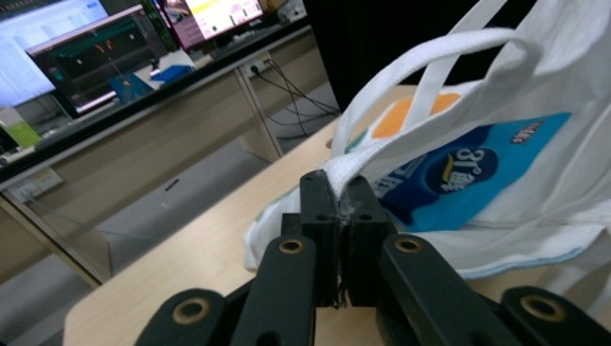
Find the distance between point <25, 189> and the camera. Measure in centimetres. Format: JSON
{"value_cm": 136.0}
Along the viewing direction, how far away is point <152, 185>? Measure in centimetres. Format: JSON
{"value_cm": 170.9}
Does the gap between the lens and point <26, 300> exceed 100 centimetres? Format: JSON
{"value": true}
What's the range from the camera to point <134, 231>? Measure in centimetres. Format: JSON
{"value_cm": 209.7}
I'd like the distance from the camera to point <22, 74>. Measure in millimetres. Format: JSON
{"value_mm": 1748}
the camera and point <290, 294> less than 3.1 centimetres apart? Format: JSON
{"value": false}
